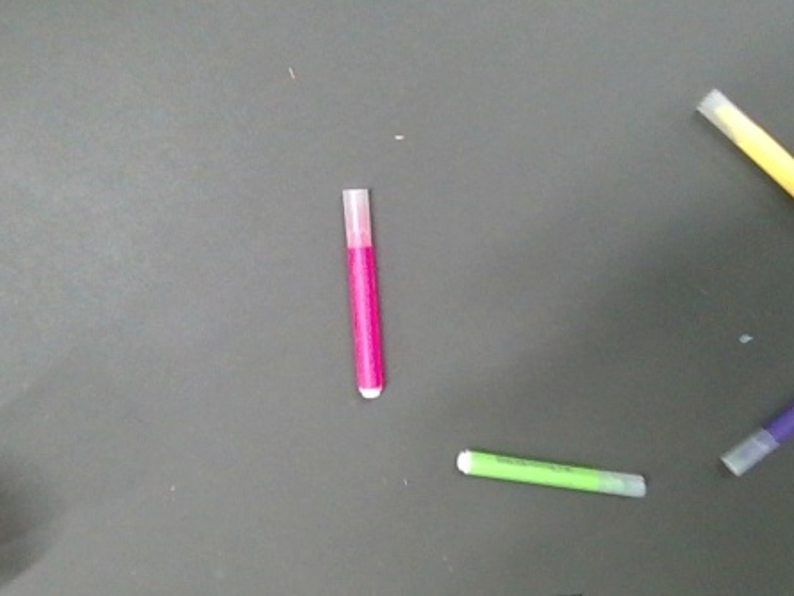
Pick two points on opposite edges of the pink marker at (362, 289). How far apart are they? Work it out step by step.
Real size ≈ 13.3 cm
Endpoints: (355, 189), (371, 397)
Size in the image = √((371 − 355)² + (397 − 189)²) = 209 px
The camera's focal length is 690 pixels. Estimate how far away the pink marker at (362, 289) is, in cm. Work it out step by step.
Depth = focal length × real size / size in the image = 690 × 13.3 / 209 = 43.9 cm
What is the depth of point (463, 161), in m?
0.434
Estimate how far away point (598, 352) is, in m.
0.470
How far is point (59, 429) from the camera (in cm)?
45.8
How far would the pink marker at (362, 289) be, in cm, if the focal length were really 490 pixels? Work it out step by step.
Depth = focal length × real size / size in the image = 490 × 13.3 / 209 = 31.2 cm
